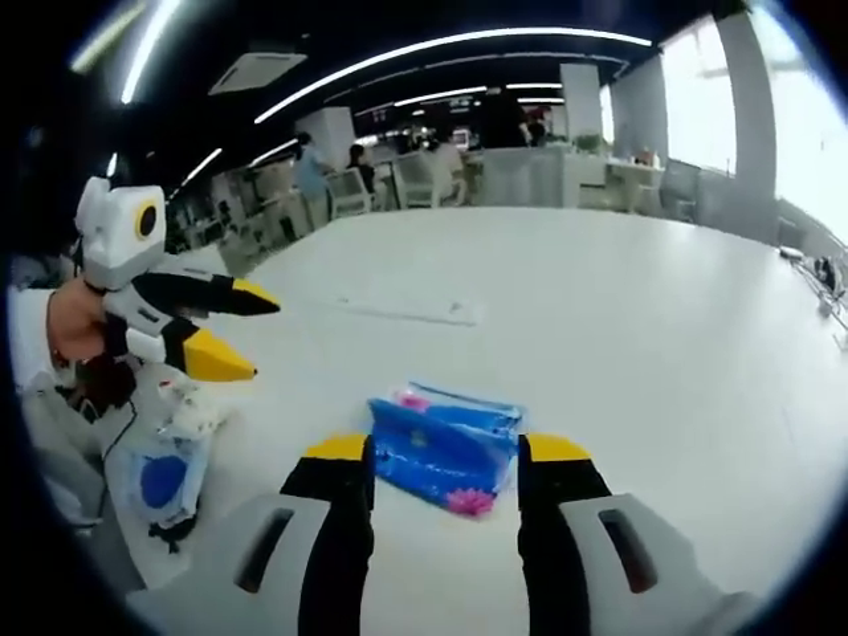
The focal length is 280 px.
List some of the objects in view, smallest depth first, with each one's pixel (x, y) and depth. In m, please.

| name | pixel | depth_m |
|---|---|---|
| green potted plant | [587, 143] | 2.489 |
| white office chair | [414, 174] | 2.545 |
| white office chair | [349, 194] | 2.738 |

